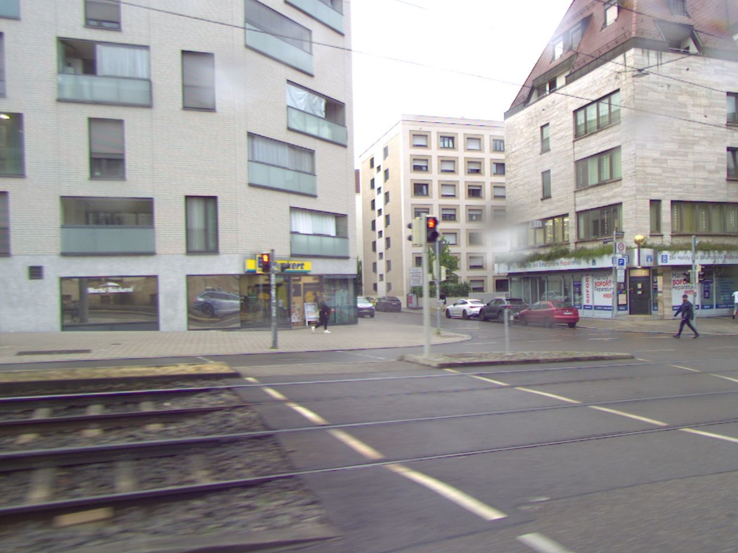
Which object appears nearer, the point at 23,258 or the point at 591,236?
the point at 23,258

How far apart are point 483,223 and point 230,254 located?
48889 millimetres

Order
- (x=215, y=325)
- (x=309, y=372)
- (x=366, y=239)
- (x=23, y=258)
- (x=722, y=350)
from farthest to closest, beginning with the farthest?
(x=366, y=239) → (x=23, y=258) → (x=215, y=325) → (x=722, y=350) → (x=309, y=372)

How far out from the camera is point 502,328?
13.4 metres

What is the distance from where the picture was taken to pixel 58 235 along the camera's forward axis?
72.8 ft

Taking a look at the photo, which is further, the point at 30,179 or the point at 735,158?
the point at 735,158

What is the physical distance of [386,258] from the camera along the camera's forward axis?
71386mm

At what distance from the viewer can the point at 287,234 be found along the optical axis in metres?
26.6

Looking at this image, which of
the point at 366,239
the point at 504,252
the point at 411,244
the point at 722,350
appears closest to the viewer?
the point at 722,350

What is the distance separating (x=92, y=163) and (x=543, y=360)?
62.8ft

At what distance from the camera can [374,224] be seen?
76.3 metres

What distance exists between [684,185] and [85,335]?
31.2 meters

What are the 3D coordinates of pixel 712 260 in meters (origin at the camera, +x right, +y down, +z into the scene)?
(19.96, -0.87, 32.02)

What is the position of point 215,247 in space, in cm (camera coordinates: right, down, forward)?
(-634, -115, 2384)

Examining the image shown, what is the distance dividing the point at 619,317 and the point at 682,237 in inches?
270

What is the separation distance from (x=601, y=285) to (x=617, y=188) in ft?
18.3

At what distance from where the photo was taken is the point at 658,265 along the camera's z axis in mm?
31380

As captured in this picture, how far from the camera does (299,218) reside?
27848mm

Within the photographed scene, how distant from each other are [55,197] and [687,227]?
105 ft

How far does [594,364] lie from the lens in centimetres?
1089

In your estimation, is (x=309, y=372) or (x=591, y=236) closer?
(x=309, y=372)

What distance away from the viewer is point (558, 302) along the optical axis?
97.0ft

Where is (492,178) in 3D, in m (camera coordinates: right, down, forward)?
(15.18, -11.58, 69.14)
